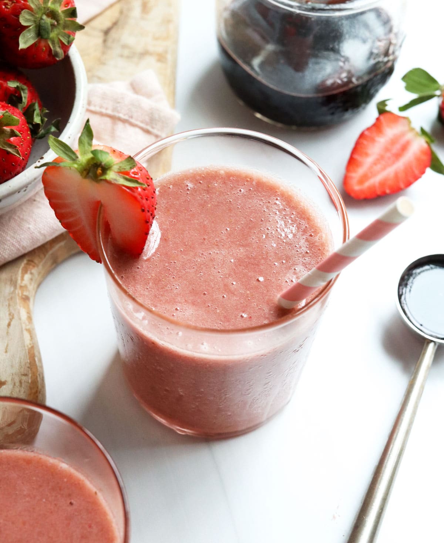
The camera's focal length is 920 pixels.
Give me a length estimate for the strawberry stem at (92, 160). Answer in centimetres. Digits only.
3.5
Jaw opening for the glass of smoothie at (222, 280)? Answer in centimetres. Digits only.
8.6
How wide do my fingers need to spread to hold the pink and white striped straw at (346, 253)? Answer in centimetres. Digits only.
0.6
